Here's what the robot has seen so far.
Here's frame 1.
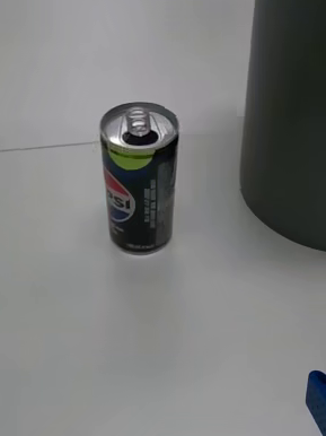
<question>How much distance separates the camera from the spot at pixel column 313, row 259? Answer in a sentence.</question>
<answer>From the lens, the spot at pixel column 313, row 259 is about 35.3 centimetres away.</answer>
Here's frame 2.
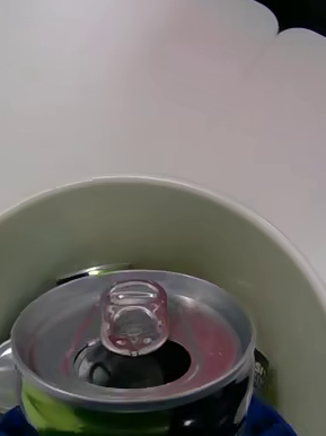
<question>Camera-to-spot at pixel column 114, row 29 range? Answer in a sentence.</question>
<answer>The distance from the camera to the spot at pixel column 114, row 29 is 58.2 centimetres.</answer>
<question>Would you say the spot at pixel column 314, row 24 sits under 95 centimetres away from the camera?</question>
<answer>Yep</answer>
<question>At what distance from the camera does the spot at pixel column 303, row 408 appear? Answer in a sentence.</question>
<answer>The depth of the spot at pixel column 303, row 408 is 21.8 centimetres.</answer>
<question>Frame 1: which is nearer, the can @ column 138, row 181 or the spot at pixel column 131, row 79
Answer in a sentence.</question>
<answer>Weighing the can @ column 138, row 181 against the spot at pixel column 131, row 79 for camera distance, the nearer is the can @ column 138, row 181.</answer>
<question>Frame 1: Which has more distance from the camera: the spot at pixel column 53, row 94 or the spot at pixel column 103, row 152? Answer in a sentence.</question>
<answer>Given the spot at pixel column 103, row 152 and the spot at pixel column 53, row 94, the farther one from the lens is the spot at pixel column 53, row 94.</answer>
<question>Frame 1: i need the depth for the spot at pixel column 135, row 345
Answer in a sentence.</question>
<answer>In camera coordinates, the spot at pixel column 135, row 345 has a depth of 29.7 centimetres.</answer>
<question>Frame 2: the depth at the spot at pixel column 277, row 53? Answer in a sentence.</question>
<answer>The depth of the spot at pixel column 277, row 53 is 58.1 centimetres.</answer>
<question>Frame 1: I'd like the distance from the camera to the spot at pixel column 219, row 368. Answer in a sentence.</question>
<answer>In camera coordinates, the spot at pixel column 219, row 368 has a depth of 28.8 centimetres.</answer>
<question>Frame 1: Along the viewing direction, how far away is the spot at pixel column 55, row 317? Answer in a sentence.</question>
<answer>The spot at pixel column 55, row 317 lies at roughly 31.0 centimetres from the camera.</answer>
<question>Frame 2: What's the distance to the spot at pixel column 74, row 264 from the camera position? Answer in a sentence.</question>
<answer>From the lens, the spot at pixel column 74, row 264 is about 27.1 centimetres away.</answer>
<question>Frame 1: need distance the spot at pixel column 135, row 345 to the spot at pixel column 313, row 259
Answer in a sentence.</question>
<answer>The actual distance between the spot at pixel column 135, row 345 and the spot at pixel column 313, row 259 is close to 15.8 centimetres.</answer>
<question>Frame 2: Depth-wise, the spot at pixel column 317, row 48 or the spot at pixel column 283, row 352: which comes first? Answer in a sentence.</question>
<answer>Between the spot at pixel column 283, row 352 and the spot at pixel column 317, row 48, the nearer to the camera turns out to be the spot at pixel column 283, row 352.</answer>
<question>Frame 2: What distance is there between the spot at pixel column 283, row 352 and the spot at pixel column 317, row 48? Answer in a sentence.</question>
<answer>The spot at pixel column 317, row 48 lies at a distance from the spot at pixel column 283, row 352 of about 46.8 centimetres.</answer>
